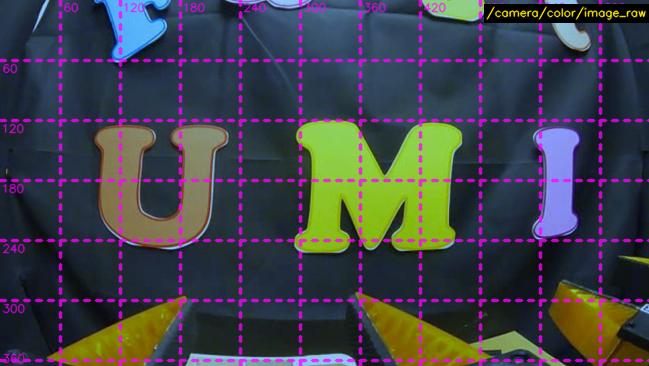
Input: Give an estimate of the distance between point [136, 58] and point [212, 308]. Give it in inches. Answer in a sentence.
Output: It comes to 24.4 inches.
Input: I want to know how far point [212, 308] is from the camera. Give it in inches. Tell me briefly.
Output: Around 22.9 inches.
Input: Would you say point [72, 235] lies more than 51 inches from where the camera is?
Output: no
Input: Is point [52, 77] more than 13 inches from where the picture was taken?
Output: yes
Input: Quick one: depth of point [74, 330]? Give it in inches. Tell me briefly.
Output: 21.8 inches or so.
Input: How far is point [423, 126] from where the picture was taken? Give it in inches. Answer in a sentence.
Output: That's 23.5 inches.
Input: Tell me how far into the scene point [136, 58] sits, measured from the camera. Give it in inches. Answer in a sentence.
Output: The camera is 21.8 inches from point [136, 58].
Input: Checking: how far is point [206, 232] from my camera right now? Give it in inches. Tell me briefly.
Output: Maybe 22.6 inches.
